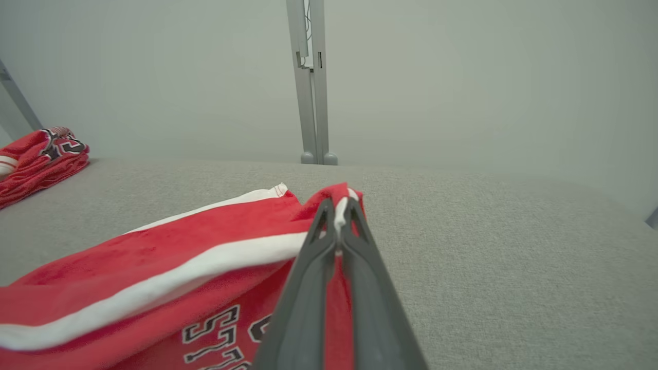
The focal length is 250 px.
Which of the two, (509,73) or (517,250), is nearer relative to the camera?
(517,250)

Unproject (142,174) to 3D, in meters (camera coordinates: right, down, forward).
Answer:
(-0.315, -0.014, 0.421)

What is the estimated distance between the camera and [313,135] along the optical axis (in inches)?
28.17

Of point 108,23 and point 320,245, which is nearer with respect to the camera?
point 320,245

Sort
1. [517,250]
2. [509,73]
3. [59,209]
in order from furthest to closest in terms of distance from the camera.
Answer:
[509,73] > [59,209] > [517,250]

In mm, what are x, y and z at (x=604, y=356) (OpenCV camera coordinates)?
(211, 134, 182)

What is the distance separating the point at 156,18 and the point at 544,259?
876 mm

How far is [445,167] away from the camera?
2.293 ft

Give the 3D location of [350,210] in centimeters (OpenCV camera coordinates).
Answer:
(0.8, 1.0, 9.5)

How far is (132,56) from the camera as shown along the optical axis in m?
0.67

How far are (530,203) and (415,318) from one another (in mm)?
250

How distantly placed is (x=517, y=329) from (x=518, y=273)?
0.06 meters

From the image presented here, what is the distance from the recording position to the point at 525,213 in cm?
31.8

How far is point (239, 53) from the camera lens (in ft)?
2.04

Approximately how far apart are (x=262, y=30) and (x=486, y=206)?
22.99 inches

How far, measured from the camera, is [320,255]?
7.6 centimetres

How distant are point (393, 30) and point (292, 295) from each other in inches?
24.20

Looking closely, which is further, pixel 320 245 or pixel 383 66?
pixel 383 66

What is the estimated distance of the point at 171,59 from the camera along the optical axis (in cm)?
65.5

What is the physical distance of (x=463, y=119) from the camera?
621 millimetres

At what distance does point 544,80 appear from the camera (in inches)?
21.47

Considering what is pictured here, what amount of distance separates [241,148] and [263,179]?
429 millimetres

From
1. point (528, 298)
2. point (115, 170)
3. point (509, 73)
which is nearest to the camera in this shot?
point (528, 298)
